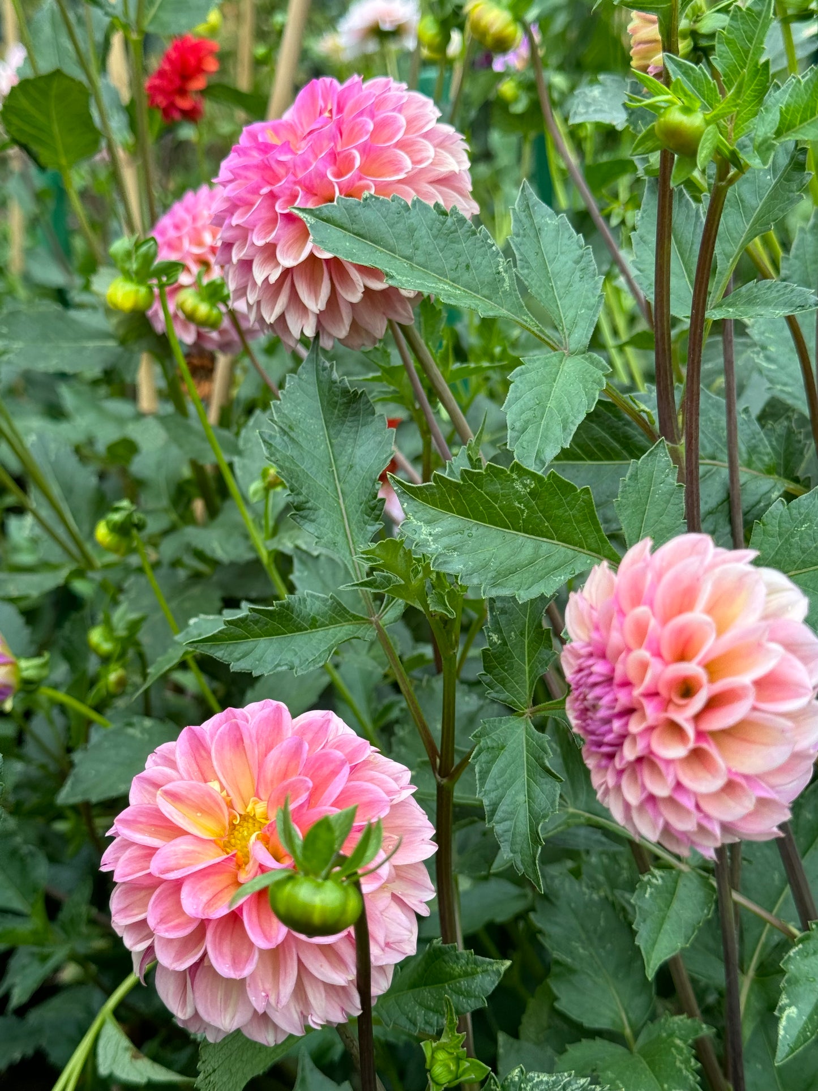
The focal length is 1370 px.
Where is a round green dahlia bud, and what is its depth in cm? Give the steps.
Position in the image: (315, 905)
Edge pixels: (269, 898), (361, 910)
Span in pixels = √((361 - 269)² + (910 - 898)²) = 93 px
Physical span ≈ 2.5 cm
Depth = focal length · physical span / span in pixels = 1370 · 2.5 / 93 = 36.8 cm
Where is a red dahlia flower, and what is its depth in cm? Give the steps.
Position in the image: (182, 77)
Edge pixels: (165, 119), (200, 38)
Span in pixels = √((200 - 165)² + (119 - 38)²) = 88 px
Physical span ≈ 6.1 cm
Depth = focal length · physical span / span in pixels = 1370 · 6.1 / 88 = 95.0 cm
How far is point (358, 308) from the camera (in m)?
0.52
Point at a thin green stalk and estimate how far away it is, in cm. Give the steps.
Position in the image: (698, 346)
Edge pixels: (688, 529), (721, 163)
Span in pixels = √((721 - 688)² + (529 - 163)²) = 367 px
Physical span ≈ 12.0 cm
Depth = focal length · physical span / span in pixels = 1370 · 12.0 / 367 = 44.8 cm
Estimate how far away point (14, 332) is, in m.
0.84
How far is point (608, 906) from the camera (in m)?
0.58
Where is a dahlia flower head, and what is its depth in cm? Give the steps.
Position in the image: (236, 845)
Edge pixels: (216, 1038), (304, 714)
Span in pixels = √((304 - 216)² + (1038 - 714)²) = 336 px
Physical span ≈ 10.9 cm
Depth = focal length · physical span / span in pixels = 1370 · 10.9 / 336 = 44.4 cm
